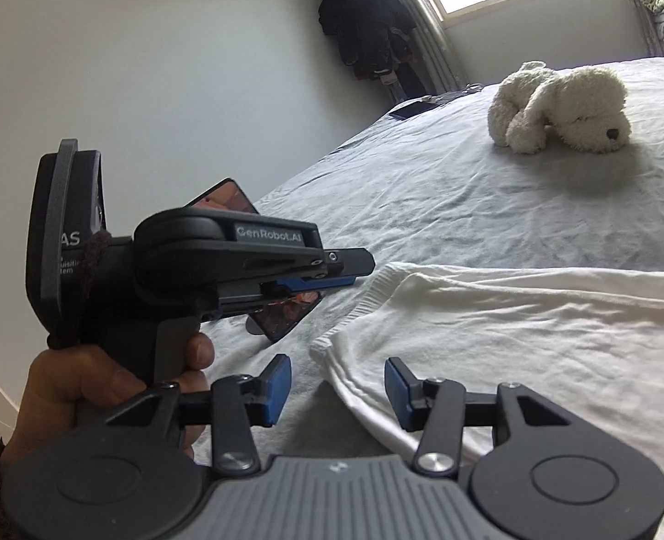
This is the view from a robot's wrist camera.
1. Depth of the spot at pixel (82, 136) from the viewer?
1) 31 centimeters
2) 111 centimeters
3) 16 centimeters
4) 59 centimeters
2
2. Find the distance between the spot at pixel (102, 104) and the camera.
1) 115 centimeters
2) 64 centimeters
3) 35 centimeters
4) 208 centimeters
1
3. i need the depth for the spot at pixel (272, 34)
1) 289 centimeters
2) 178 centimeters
2
